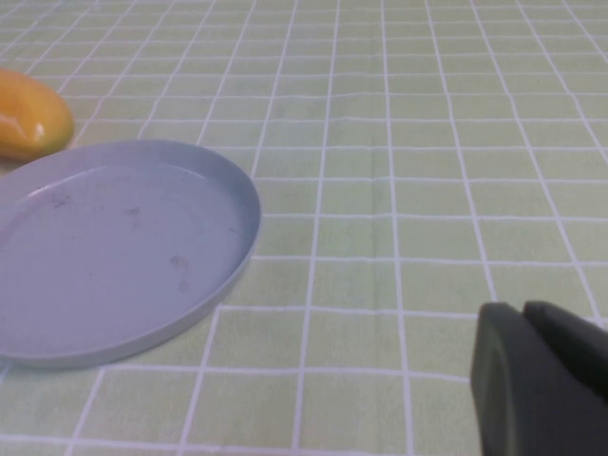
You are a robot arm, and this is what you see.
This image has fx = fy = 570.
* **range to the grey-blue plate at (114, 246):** 35.1 cm.
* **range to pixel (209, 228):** 36.0 cm.
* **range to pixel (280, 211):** 37.5 cm.
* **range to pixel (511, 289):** 31.5 cm.
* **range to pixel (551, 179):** 38.8 cm.
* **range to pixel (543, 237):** 34.5 cm.
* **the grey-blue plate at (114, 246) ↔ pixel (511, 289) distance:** 23.2 cm.
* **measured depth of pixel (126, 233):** 35.9 cm.
